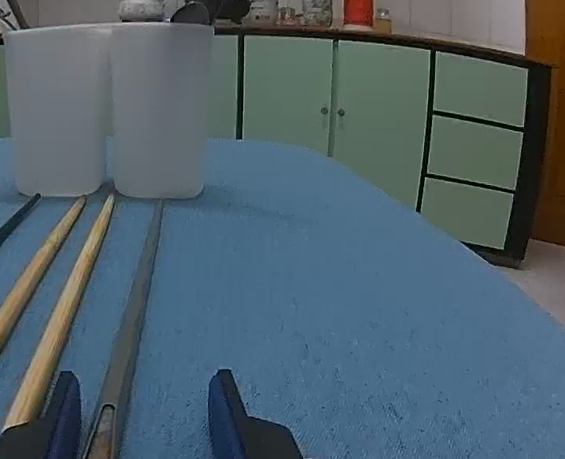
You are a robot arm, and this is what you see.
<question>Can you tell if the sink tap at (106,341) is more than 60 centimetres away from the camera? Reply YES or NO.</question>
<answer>Not visible.</answer>
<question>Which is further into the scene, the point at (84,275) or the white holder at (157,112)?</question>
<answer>white holder at (157,112)</answer>
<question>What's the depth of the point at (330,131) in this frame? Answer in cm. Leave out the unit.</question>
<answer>181.7</answer>
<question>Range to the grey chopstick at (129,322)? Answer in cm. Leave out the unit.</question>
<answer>16.0</answer>
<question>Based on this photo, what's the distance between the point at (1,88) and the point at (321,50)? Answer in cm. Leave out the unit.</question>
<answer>131.5</answer>
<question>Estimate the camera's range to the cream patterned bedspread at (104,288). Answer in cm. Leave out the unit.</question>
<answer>Not in the image.</answer>
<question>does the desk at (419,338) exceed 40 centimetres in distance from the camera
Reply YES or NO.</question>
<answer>NO.</answer>
